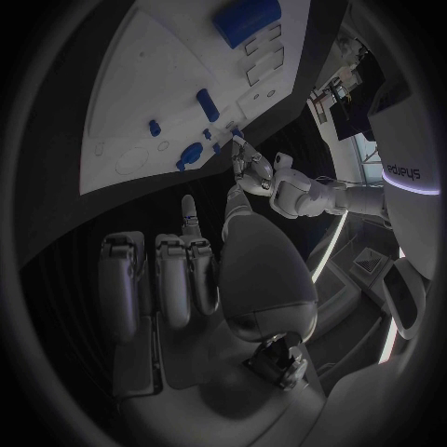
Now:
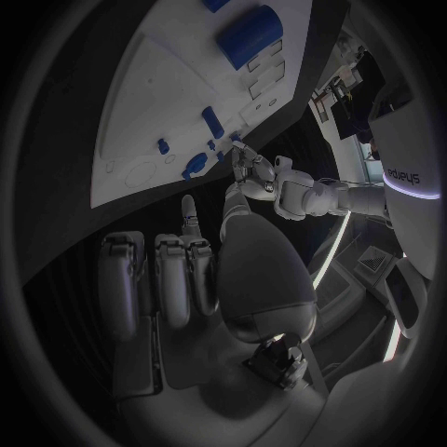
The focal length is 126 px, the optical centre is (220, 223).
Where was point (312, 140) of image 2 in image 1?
[310, 140]
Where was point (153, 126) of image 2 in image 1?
[144, 105]
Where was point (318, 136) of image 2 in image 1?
[316, 136]
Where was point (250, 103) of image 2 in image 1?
[248, 92]
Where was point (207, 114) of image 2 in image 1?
[202, 96]
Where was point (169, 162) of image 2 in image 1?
[163, 149]
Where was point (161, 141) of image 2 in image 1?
[153, 122]
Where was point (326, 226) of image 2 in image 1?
[322, 227]
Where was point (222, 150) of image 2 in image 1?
[218, 141]
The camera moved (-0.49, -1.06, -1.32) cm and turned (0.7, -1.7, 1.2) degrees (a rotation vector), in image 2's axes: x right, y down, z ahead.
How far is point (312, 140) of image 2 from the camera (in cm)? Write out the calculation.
In image 1: (310, 140)
Lens distortion: too large to triangulate
Depth ≈ 128.3 cm
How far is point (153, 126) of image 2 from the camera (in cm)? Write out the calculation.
In image 1: (144, 105)
Lens distortion: too large to triangulate
Depth ≈ 11.4 cm
